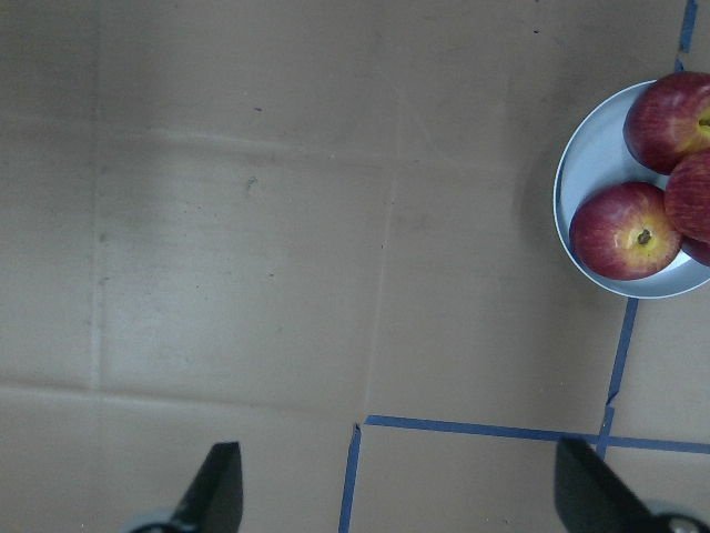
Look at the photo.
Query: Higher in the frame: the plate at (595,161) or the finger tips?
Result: The plate at (595,161).
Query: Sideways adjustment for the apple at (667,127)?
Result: Right by 21.6 cm.
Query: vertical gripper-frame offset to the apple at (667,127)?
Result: Up by 14.1 cm.
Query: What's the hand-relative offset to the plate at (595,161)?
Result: Right by 19.3 cm / up by 12.2 cm / forward by 29.5 cm.
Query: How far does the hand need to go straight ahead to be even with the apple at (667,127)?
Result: 23.1 cm.
